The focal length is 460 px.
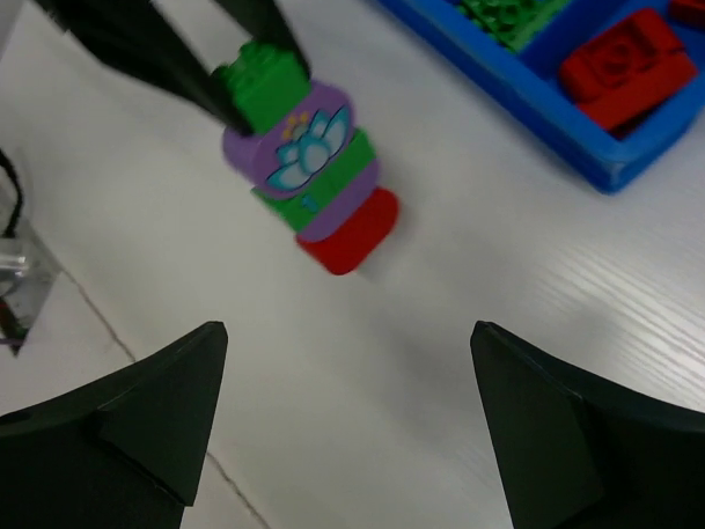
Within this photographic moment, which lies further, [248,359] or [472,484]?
[248,359]

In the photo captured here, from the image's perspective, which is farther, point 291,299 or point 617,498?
point 291,299

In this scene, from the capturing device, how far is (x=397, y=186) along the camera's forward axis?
1.132 ft

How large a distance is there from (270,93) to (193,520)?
0.374 meters

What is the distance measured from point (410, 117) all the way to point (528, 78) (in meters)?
0.128

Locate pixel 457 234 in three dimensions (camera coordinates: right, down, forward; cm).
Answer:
(7.4, -2.1, 32.0)

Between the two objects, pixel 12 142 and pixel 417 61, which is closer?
pixel 417 61

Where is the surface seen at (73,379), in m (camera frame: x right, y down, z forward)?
(-0.302, 0.124, 0.490)

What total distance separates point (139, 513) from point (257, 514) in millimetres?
325

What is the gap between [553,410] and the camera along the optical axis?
9.1 cm

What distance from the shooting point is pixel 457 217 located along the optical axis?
1.055 feet

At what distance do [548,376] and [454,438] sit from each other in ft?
0.758

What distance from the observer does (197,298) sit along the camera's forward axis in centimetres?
42.5

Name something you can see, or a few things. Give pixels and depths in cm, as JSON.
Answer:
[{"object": "striped lego stick", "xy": [314, 188], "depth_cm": 23.8}]

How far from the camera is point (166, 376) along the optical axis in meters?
0.102

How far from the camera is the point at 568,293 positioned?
0.931ft

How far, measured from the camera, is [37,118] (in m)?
0.585

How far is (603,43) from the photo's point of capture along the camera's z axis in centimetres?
27.0
